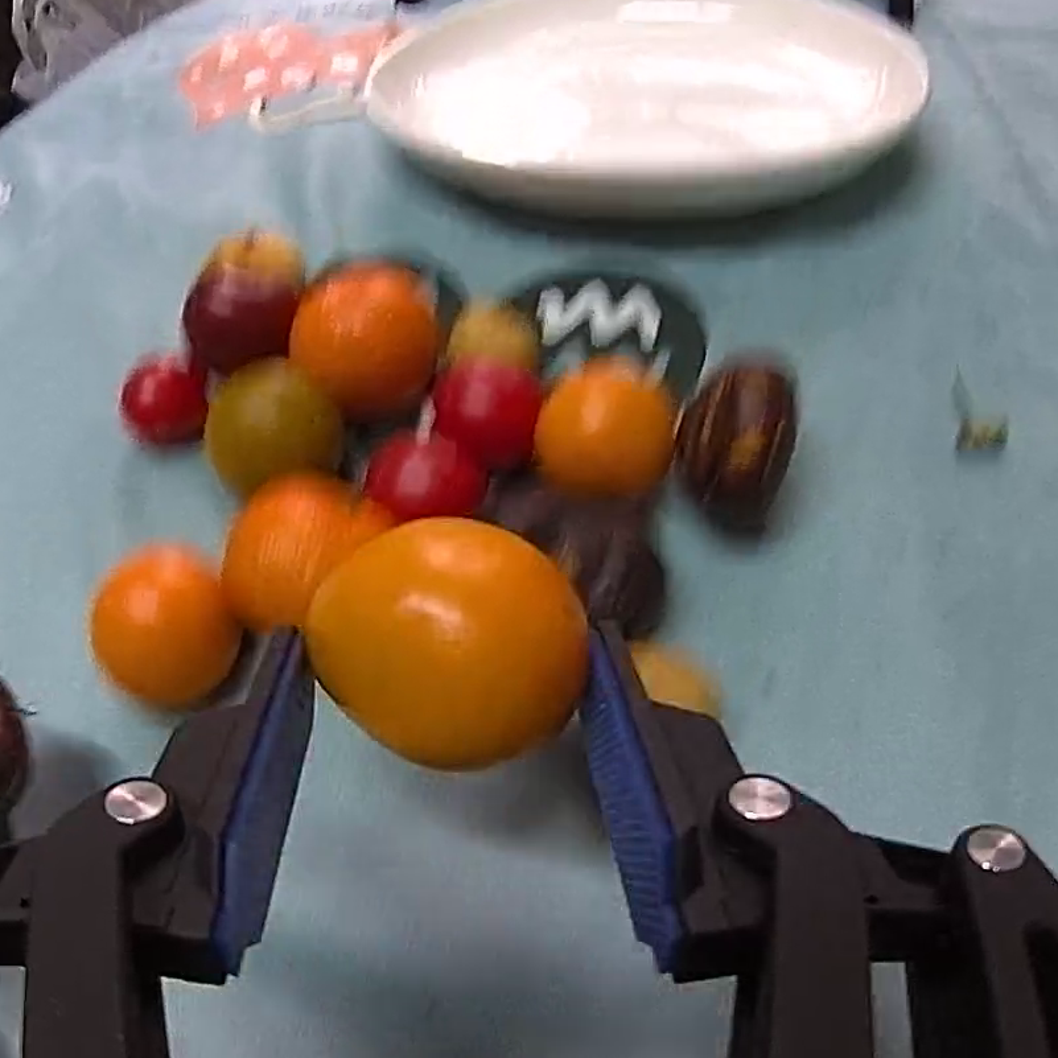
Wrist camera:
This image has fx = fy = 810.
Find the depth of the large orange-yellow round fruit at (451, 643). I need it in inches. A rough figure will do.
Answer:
4 in, roughly.
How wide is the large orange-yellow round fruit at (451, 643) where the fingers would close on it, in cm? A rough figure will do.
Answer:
My estimate is 4 cm.
